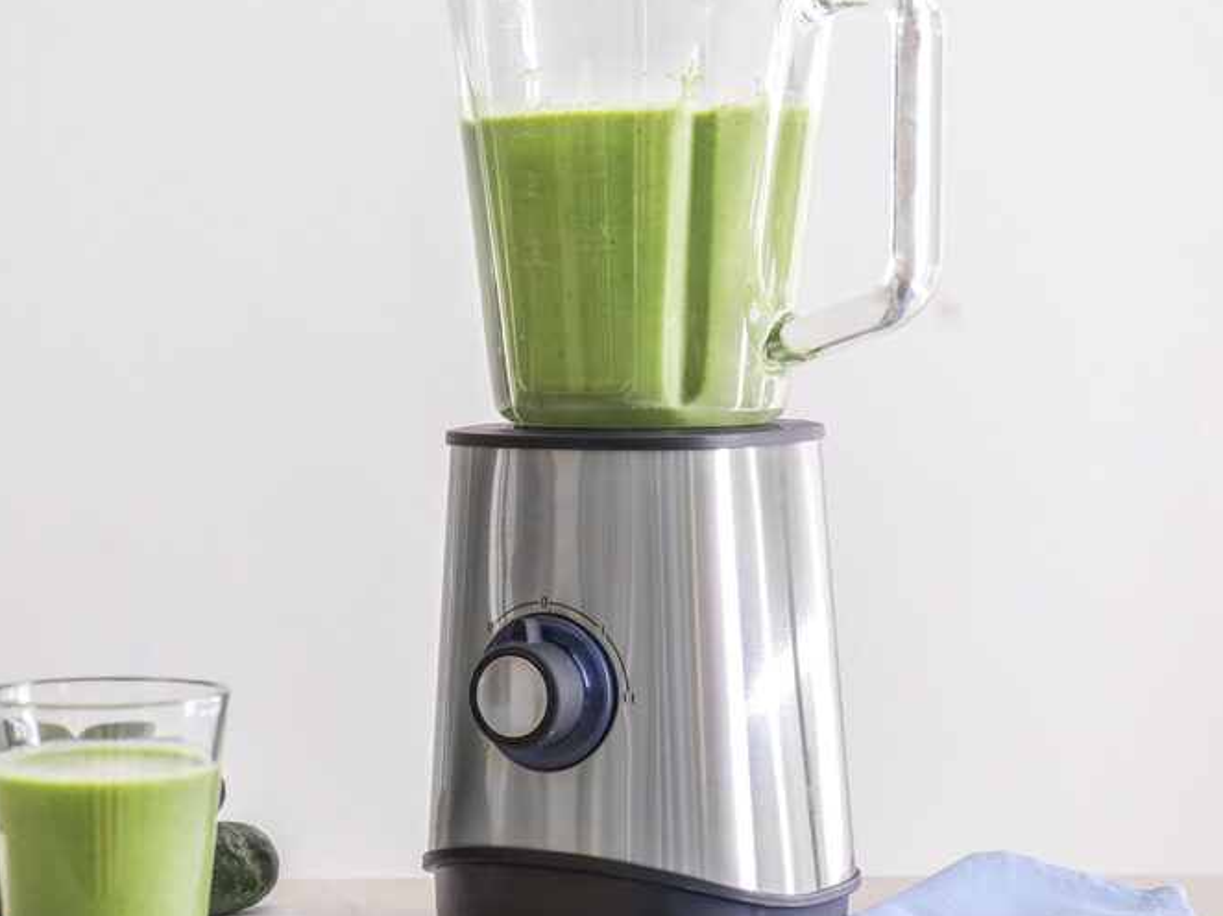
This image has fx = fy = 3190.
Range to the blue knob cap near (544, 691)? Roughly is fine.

The blue knob cap near (544, 691) lies at roughly 113 centimeters from the camera.

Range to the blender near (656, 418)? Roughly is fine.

The blender near (656, 418) lies at roughly 116 centimeters from the camera.

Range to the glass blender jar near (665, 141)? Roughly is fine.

The glass blender jar near (665, 141) lies at roughly 115 centimeters from the camera.

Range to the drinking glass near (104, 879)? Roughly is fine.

The drinking glass near (104, 879) lies at roughly 99 centimeters from the camera.

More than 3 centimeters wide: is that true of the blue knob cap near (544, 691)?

Yes

